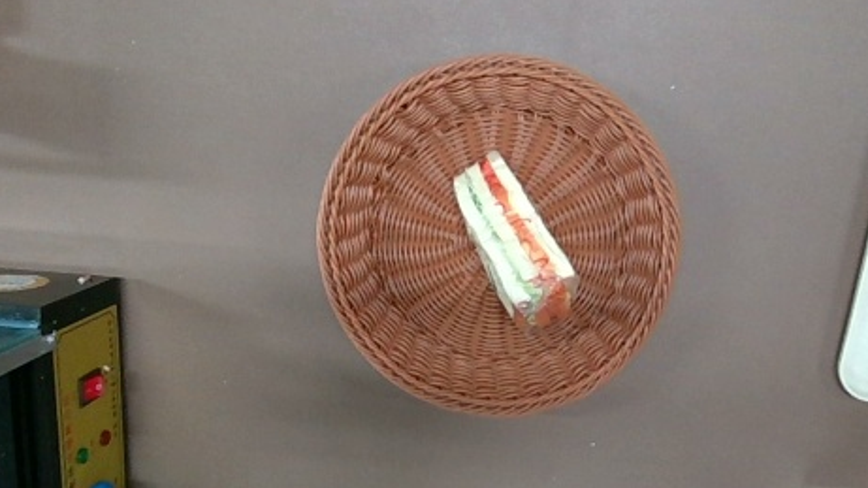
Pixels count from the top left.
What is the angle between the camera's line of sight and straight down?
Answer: about 11 degrees
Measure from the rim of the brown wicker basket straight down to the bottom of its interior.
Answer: about 0.047 meters
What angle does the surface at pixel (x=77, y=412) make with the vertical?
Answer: about 0 degrees
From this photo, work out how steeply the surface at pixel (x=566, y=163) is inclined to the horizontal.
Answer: about 1 degree
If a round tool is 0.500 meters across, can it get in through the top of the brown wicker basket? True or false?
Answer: false
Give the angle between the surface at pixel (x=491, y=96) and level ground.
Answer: about 51 degrees
